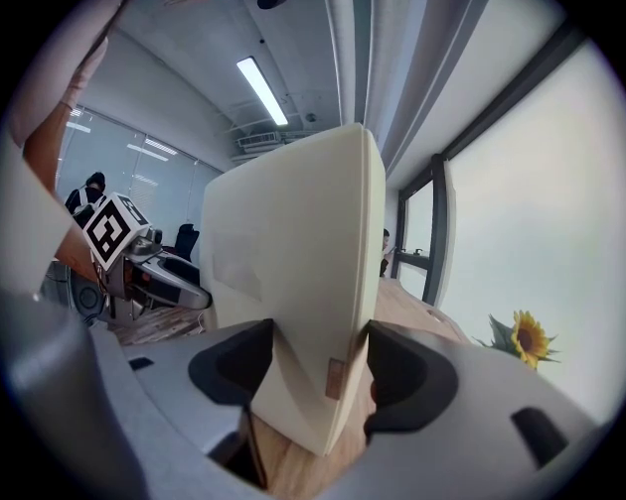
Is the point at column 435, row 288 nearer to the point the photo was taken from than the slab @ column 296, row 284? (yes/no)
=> no
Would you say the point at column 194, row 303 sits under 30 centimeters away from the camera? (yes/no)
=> yes
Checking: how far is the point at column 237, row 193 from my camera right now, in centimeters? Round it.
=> 12 centimeters
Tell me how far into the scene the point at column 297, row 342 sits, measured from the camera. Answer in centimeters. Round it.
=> 9 centimeters
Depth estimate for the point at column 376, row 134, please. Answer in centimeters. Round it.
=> 105 centimeters
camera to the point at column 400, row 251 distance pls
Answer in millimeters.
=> 1728 millimeters
